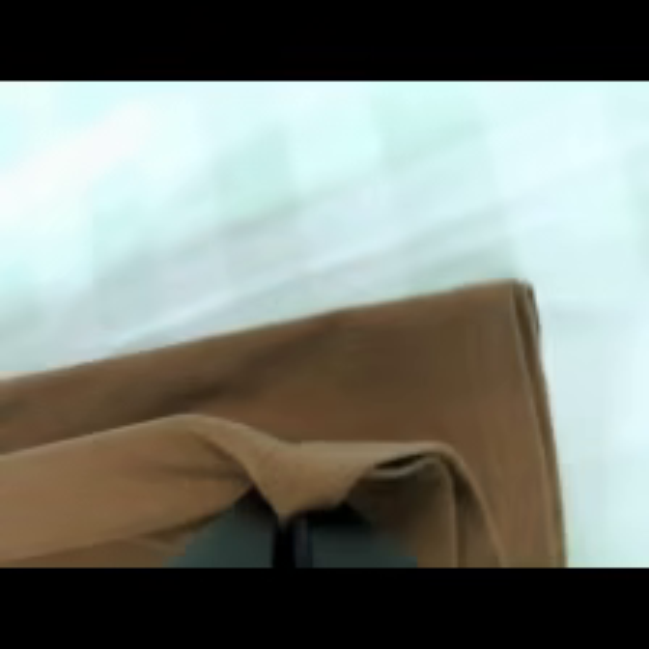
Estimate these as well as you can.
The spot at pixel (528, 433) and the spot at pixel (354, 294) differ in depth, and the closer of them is the spot at pixel (528, 433).
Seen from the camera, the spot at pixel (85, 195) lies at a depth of 336 mm.
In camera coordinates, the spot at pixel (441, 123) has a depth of 251 mm.
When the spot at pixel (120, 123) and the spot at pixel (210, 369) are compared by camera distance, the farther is the spot at pixel (120, 123).
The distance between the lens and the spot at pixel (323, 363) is 258 mm.
